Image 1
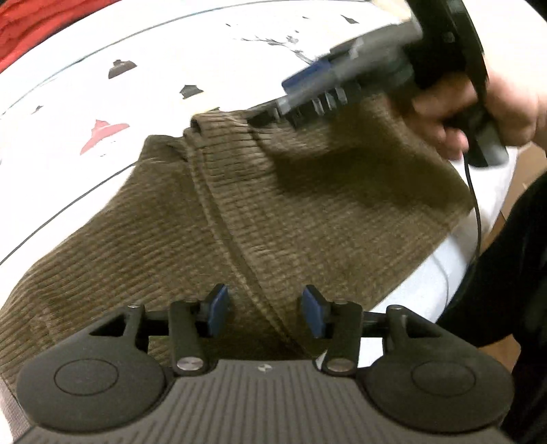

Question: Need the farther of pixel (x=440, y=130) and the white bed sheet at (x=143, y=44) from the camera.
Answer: The white bed sheet at (x=143, y=44) is the farther one.

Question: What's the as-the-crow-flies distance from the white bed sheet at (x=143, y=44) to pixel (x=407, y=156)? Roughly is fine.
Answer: That's roughly 18 inches.

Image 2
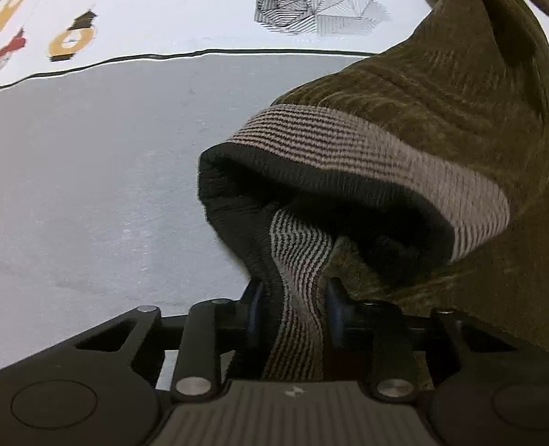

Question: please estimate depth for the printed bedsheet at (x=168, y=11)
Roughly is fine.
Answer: Its depth is about 12 inches.

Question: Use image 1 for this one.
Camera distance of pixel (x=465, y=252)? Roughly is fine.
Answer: Pixel (x=465, y=252) sits about 10 inches away.

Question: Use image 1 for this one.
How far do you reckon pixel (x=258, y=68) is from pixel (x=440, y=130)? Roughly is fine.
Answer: Looks like 11 inches.

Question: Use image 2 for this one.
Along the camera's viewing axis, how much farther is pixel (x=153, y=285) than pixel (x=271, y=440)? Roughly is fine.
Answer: About 7 inches further away.

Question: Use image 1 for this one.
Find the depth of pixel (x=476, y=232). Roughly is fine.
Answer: Roughly 11 inches from the viewpoint.

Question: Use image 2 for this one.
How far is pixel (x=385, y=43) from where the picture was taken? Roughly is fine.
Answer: Estimated at 11 inches.

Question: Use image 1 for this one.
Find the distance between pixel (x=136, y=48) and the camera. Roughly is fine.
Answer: I'd say 13 inches.

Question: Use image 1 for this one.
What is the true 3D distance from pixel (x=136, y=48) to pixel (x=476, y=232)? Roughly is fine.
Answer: That's roughly 25 inches.

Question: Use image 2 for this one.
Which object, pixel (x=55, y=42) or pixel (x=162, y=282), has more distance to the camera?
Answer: Pixel (x=55, y=42), I'd say.

